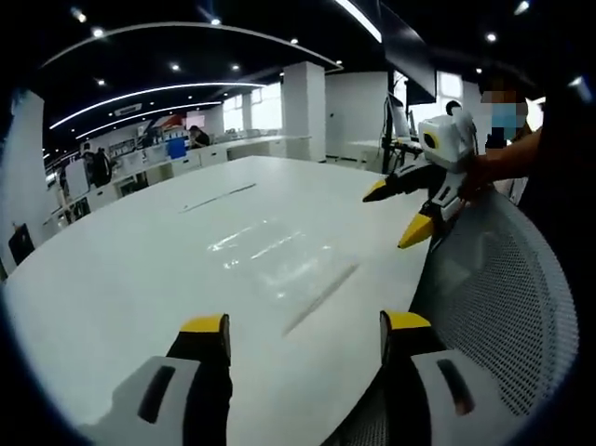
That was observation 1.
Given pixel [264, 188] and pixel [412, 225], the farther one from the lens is pixel [264, 188].
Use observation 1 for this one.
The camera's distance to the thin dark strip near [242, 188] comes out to 0.680 m.
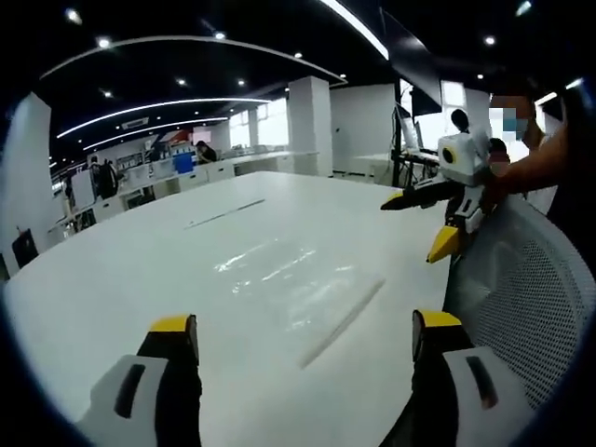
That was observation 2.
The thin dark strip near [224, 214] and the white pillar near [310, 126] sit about 4.713 m from each other.
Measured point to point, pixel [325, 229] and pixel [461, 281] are 0.308 m apart.
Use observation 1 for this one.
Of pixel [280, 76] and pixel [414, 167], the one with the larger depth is pixel [280, 76].
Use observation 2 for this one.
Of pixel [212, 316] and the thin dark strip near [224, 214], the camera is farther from the thin dark strip near [224, 214].
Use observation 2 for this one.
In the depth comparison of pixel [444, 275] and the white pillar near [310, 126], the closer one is pixel [444, 275].
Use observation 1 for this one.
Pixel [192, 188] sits 0.735 m from the camera.
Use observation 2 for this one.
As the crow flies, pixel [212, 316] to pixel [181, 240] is 0.296 m.
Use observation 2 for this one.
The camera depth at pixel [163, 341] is 0.060 m.
